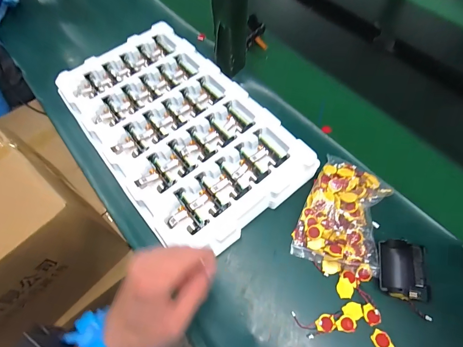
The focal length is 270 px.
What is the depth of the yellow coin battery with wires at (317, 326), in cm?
34.0
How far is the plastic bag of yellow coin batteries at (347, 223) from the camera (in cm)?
39.1
